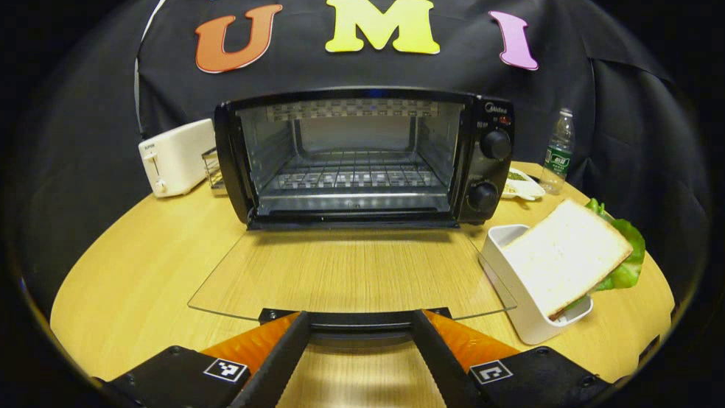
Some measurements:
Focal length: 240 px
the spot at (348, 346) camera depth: 13.5cm
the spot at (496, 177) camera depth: 23.2cm
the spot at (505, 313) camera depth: 16.7cm
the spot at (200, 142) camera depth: 43.3cm
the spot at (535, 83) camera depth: 50.8cm
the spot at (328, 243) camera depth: 27.2cm
